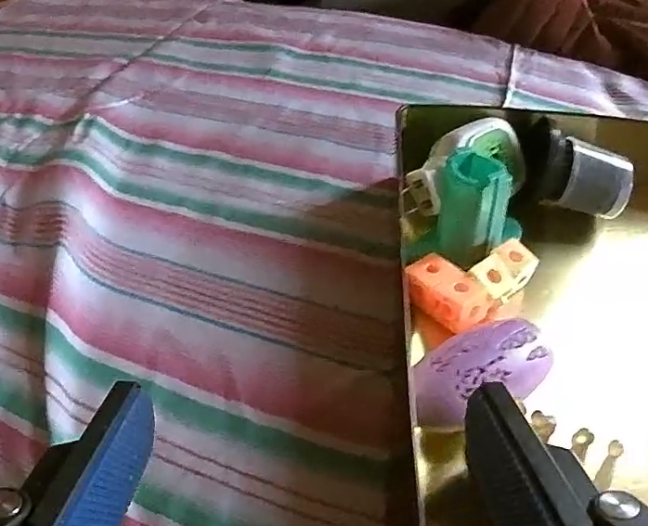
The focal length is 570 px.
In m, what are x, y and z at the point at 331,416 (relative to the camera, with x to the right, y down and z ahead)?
(0.004, 0.069, 0.253)

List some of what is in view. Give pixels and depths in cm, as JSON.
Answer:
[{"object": "striped bedspread", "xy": [180, 191], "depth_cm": 37.2}]

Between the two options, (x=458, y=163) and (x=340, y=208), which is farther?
(x=340, y=208)

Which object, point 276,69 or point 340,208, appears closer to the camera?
point 340,208

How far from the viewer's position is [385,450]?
0.241 metres

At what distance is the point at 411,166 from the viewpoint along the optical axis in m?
0.362

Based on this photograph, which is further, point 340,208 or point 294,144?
point 294,144

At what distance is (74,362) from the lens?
266 mm

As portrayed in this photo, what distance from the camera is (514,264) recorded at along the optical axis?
0.919ft

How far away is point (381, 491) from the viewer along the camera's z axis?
227 mm

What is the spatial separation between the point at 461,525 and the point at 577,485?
15.5 cm

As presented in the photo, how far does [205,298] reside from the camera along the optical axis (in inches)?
12.00

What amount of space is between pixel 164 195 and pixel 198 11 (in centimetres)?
34.7

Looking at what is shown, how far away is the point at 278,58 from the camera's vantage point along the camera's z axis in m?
0.509

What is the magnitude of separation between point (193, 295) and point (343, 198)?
11.8 cm

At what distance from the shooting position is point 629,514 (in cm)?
7.0

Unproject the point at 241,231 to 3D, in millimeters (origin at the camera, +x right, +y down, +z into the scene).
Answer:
(-50, -19, 345)

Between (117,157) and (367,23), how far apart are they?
319mm
